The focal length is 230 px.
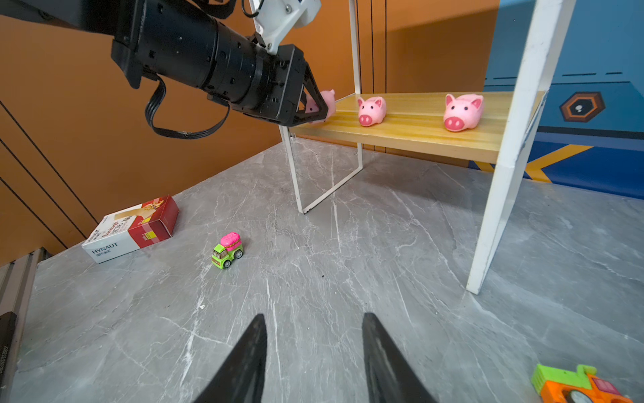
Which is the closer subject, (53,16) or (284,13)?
(53,16)

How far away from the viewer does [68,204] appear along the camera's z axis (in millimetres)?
530

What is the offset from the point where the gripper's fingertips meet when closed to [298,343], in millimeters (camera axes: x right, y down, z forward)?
(-17, 103, 155)

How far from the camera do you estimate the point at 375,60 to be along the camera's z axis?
1.810 ft

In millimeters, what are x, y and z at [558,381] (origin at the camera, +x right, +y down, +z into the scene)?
(184, 132, 170)

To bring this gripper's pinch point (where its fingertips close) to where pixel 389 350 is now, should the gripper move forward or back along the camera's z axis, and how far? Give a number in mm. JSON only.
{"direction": "back", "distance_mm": 24}

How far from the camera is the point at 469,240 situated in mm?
321

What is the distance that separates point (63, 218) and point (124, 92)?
31.3 cm

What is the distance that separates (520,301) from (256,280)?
12.57 inches

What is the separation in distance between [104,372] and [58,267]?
322mm

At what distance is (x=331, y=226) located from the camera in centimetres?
39.7

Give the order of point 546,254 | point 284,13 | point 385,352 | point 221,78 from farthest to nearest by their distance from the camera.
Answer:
point 546,254, point 284,13, point 221,78, point 385,352

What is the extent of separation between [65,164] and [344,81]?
2.299 ft

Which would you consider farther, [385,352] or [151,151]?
[151,151]

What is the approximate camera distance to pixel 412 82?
514mm

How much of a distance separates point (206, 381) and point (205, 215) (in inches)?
12.93

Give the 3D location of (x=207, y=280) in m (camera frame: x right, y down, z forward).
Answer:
(-0.163, 0.124, 0.347)

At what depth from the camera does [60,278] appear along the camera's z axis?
41.3 cm

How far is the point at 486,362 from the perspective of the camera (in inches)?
8.13

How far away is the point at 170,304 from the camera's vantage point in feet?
1.06

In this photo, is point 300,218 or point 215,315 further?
point 300,218

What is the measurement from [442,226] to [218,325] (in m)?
0.34

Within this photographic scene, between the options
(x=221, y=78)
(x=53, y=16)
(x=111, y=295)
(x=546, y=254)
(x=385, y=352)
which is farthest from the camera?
(x=111, y=295)

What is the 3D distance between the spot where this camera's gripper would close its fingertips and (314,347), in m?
0.18

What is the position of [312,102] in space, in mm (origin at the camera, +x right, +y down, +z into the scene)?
(-3, -115, 303)

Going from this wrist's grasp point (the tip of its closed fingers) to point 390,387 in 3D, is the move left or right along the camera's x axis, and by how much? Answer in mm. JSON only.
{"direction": "right", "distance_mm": 22}

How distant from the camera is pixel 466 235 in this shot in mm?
331
